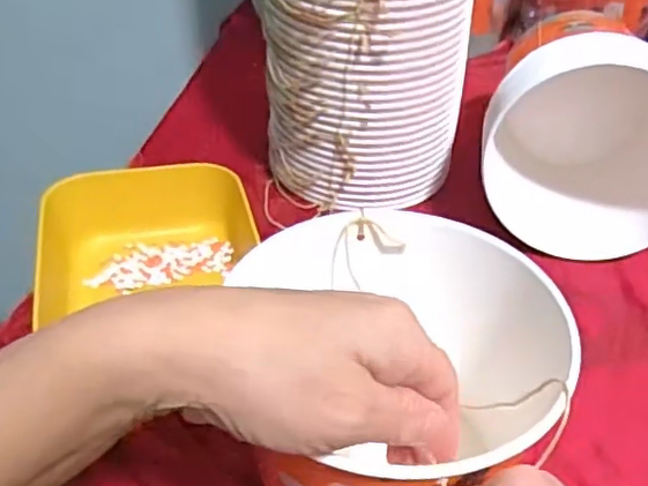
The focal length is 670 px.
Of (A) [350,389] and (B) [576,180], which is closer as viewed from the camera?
(A) [350,389]

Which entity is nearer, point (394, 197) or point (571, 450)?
point (571, 450)

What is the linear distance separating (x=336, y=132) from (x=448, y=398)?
316mm

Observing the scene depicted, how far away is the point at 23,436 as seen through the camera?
8.18 inches

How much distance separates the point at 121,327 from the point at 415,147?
0.404 metres

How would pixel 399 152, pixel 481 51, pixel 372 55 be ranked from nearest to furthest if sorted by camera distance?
pixel 372 55 < pixel 399 152 < pixel 481 51

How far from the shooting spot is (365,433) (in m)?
0.223

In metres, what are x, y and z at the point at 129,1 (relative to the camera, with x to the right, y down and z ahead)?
(-0.285, -0.357, 1.040)

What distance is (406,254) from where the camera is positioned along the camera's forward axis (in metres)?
0.382

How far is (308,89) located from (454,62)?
0.129m

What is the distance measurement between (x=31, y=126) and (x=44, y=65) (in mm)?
87

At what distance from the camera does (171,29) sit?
108.0 centimetres

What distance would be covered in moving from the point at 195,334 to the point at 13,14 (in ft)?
2.935

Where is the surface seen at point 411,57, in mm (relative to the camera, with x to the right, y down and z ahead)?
(67, -140, 507)

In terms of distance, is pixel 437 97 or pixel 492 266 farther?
pixel 437 97

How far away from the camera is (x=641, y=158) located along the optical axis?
58.2 cm

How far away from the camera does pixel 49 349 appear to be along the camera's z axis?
21.3 cm

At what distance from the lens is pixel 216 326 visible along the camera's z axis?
21.1cm

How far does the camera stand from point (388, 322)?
0.229 meters

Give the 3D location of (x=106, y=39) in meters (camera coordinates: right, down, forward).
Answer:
(-0.317, -0.298, 1.033)

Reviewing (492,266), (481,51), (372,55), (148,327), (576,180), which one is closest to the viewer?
(148,327)

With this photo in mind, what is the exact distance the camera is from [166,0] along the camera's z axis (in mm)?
1065

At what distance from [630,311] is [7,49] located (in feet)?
2.806
